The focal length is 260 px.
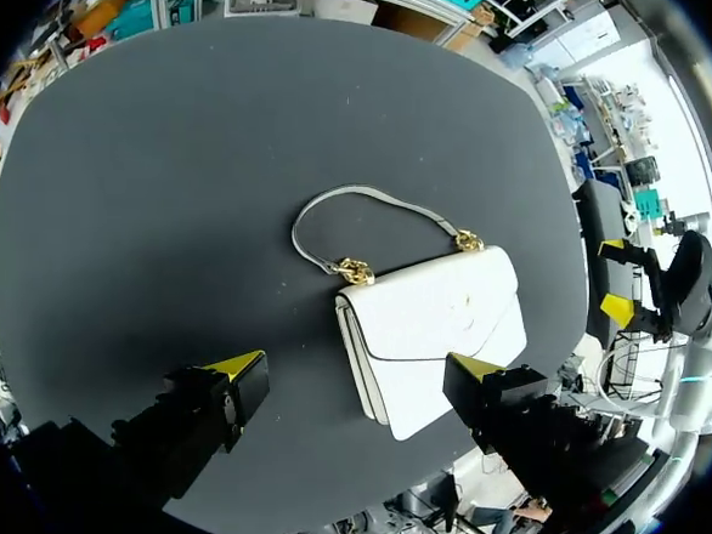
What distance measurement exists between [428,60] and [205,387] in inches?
19.64

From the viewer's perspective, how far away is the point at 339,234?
0.237 meters

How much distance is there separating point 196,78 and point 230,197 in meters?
0.167

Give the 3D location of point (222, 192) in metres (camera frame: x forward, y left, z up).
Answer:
(0.199, 0.118, 0.066)

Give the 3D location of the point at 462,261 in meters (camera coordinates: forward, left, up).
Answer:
(0.234, -0.102, 0.005)

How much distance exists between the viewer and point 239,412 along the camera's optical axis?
0.078 metres

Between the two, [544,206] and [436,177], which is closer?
[436,177]

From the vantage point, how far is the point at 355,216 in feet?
0.802

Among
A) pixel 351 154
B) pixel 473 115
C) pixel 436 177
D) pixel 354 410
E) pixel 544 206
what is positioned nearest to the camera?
pixel 354 410

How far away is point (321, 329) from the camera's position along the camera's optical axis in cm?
22.3

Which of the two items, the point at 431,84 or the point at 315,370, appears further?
the point at 431,84

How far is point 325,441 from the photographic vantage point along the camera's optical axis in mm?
212

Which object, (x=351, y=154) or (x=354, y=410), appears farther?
(x=351, y=154)

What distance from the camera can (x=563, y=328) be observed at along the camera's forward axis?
403 millimetres

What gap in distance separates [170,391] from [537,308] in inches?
18.83

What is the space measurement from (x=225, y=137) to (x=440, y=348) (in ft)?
0.903

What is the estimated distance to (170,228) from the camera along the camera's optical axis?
180mm

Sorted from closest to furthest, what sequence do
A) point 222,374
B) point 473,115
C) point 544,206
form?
point 222,374 → point 473,115 → point 544,206

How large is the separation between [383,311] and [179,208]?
7.68 inches

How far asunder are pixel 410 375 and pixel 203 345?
0.172 m

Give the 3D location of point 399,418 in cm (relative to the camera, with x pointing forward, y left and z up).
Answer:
(17.7, -3.4, -12.0)

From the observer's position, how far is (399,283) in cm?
20.4

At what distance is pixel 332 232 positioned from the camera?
9.24 inches
